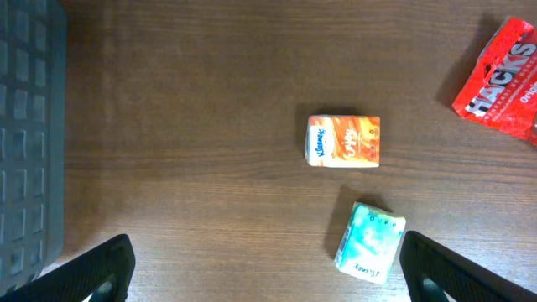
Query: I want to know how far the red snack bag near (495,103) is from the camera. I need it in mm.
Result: 291
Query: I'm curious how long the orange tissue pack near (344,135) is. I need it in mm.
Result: 77
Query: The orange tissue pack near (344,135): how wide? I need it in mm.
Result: 55
